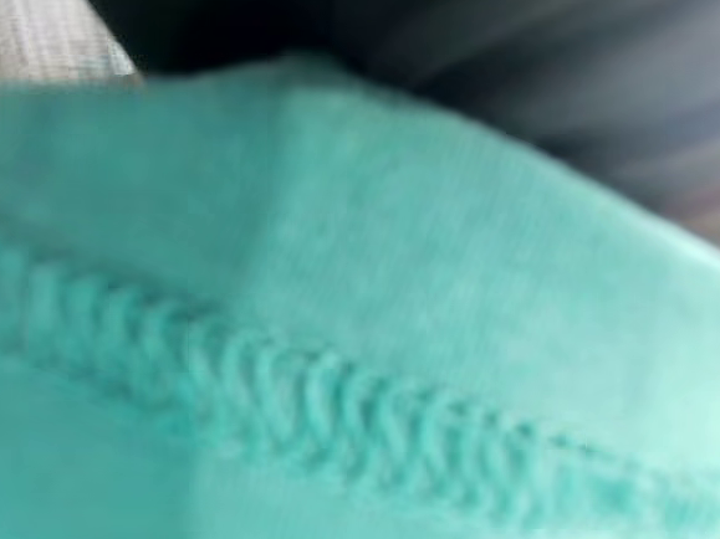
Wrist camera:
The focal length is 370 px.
- the teal cloth located at <323, 348> depth from viewpoint: 6 cm
- distance from the spot at pixel <622, 132> to the teal cloth located at <323, 348>: 6 cm
- the spot at pixel <622, 132> camera distance: 6 cm
- the spot at pixel <158, 160> distance to camera: 6 cm
- the spot at pixel <576, 446> to the spot at pixel <158, 160> dist: 8 cm
- Euclidean the spot at pixel <95, 416>–the spot at pixel <312, 49>: 7 cm
- the spot at pixel <578, 453>–the spot at pixel <459, 118> distance: 6 cm
